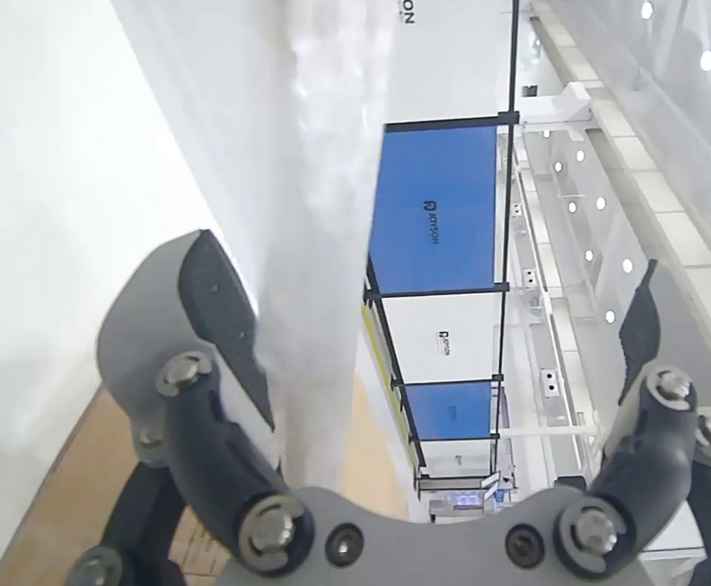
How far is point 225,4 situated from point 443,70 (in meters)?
1.090

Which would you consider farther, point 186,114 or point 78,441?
point 186,114

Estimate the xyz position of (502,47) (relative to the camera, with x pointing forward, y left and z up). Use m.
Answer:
(1.967, -0.730, 1.254)

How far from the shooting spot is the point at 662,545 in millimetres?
6394

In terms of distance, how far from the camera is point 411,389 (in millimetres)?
4766

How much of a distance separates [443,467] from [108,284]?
6.785m

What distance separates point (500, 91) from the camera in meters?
2.149

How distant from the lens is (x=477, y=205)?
109.61 inches

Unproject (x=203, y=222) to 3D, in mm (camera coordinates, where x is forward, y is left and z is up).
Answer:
(432, 144, 69)

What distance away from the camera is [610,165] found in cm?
986.5

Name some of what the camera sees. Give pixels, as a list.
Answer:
- clear tape (309,203)
- screws (271,529)

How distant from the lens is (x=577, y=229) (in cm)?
1042.4

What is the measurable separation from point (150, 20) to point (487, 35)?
1.505m

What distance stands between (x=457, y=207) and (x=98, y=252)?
2715 mm

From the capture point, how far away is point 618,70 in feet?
30.885

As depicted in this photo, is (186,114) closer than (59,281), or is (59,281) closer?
(59,281)

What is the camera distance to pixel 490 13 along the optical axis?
1.859 metres

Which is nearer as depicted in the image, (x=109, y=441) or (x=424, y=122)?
(x=109, y=441)
